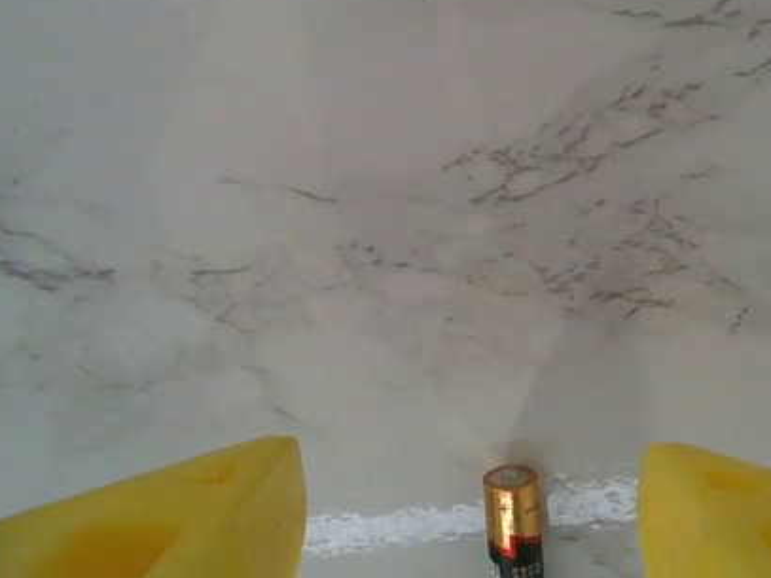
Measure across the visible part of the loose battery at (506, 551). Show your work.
True size ≈ 1.0 cm
Edges: (487, 552), (542, 550)
Apparent size = √((542 - 487)² + (552 - 550)²) = 55 px
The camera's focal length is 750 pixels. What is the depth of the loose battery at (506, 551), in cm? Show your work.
Distance from the camera = focal length × true size / apparent size = 750 × 1.0 / 55 = 13.6 cm
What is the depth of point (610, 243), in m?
0.136
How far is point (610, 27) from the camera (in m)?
0.134
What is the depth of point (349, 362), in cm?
14.9
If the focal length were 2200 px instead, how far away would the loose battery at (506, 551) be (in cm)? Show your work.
Distance from the camera = focal length × true size / apparent size = 2200 × 1.0 / 55 = 40.0 cm
